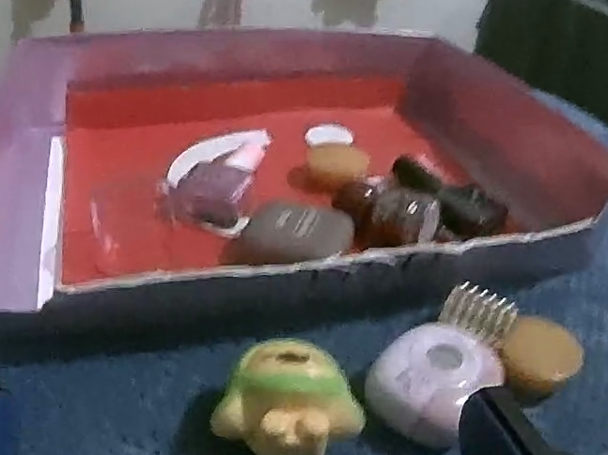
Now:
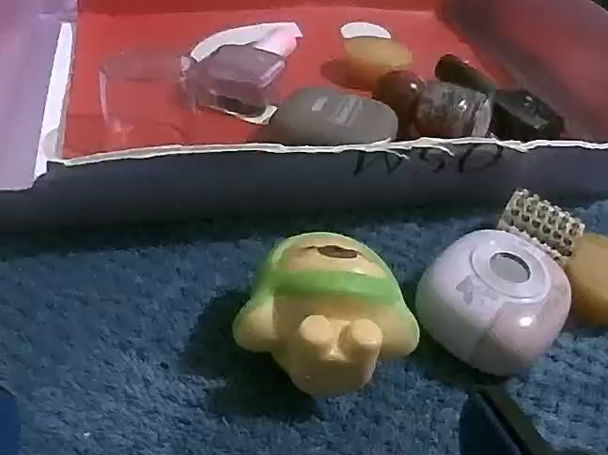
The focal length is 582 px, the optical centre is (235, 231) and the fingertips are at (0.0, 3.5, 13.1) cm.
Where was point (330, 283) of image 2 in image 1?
[285, 384]
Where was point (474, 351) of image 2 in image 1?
[412, 430]
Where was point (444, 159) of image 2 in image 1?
[388, 267]
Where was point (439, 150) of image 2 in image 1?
[382, 261]
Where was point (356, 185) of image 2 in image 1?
[313, 294]
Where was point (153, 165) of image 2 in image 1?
[140, 291]
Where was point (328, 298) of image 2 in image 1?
[285, 396]
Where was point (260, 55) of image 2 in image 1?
[231, 173]
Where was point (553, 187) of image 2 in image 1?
[496, 274]
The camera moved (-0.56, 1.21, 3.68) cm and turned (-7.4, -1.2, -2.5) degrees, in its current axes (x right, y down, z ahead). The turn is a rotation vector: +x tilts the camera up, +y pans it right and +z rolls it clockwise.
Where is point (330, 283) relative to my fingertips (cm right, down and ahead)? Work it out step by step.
In image 1: (285, 384)
Lens distortion: small
Without the rotation = (285, 384) rotated by (7.4, 1.2, 2.5) degrees = (291, 308)
Disparity in x = 291 − 330 = -39 px
Pixels from centre = 291 − 235 = 56 px
Depth = (focal length × move right − pixels from centre × move ahead) / disparity = (582 × (-0.56) − 56 × 3.68) / (-39) = (-325.92 − 206.08) / (-39) = -532 / (-39) = 13.6 cm
Right of the camera = (x − centre x) × depth / focal length = (330 − 235) × 13.6 / 582 = 2.2 cm
Down from the camera = (y − centre y) × depth / focal length = (283 − 231) × 13.6 / 582 = 1.2 cm
Offset = (right, down, depth) − fingertips = (2.2, 1.2, 13.6) − (0.0, 3.5, 13.1) = (2.2, -2.3, 0.5) cm
Between the fingers? no
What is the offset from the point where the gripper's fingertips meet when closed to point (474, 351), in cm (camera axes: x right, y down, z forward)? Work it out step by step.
In image 1: (412, 430)
Lens distortion: large, but it has little effect on this depth
Without the rotation = (412, 430) rotated by (7.4, 1.2, 2.5) degrees = (412, 358)
Disparity in x = 412 − 474 = -62 px
Pixels from centre = 412 − 235 = 177 px
Depth = (focal length × move right − pixels from centre × move ahead) / disparity = (582 × (-0.56) − 177 × 3.68) / (-62) = (-325.92 − 651.36) / (-62) = -977.28 / (-62) = 15.8 cm
Right of the camera ≈ 7.0 cm
Down from the camera ≈ 3.5 cm
Offset = (right, down, depth) − fingertips = (7.0, 3.5, 15.8) − (0.0, 3.5, 13.1) = (7.0, 0.0, 2.7) cm
Between the fingers? no
